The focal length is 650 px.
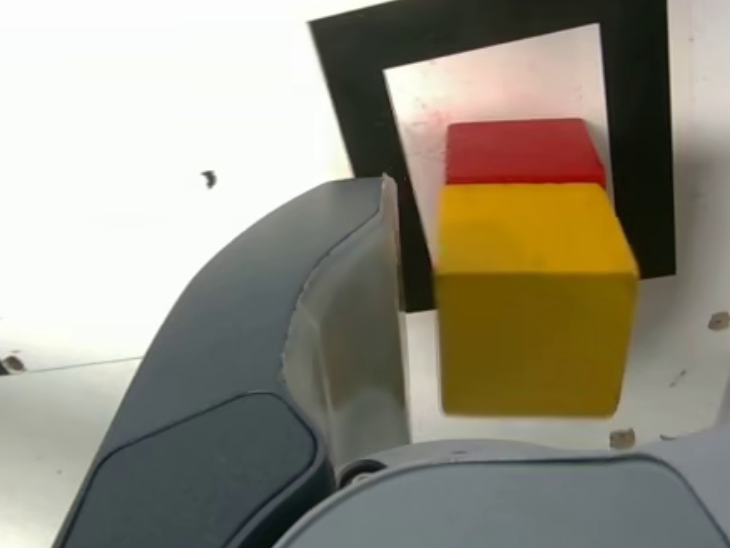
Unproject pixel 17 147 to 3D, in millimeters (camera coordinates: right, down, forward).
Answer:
(-116, -42, 219)

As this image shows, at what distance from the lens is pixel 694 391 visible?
0.242m

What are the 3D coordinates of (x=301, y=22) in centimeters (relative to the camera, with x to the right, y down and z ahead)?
(-1.8, -7.2, 18.4)

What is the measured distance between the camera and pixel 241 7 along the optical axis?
0.603 feet

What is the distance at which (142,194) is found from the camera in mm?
223

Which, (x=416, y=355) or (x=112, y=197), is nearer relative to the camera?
(x=112, y=197)

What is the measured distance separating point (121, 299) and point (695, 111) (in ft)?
0.682

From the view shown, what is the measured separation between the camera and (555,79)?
184 millimetres

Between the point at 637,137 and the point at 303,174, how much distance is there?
0.104m

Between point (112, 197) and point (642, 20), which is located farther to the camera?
point (112, 197)

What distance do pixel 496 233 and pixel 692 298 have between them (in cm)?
11.9

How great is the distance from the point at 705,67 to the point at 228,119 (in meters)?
0.142

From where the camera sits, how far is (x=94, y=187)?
0.224 m

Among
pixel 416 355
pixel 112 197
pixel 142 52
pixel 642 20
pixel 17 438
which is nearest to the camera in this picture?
pixel 642 20

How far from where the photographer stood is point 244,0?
18.3cm

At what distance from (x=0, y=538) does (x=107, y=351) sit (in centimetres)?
16.3

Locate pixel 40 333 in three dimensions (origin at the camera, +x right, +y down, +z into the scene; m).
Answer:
(-0.129, 0.024, 0.265)

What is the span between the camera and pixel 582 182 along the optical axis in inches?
6.02

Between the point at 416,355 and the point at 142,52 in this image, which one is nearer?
the point at 142,52

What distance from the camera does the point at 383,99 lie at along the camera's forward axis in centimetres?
19.4

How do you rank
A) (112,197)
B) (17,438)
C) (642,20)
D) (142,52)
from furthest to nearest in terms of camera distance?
1. (17,438)
2. (112,197)
3. (142,52)
4. (642,20)

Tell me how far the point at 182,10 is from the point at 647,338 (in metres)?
0.188

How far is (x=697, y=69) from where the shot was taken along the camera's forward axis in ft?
0.582
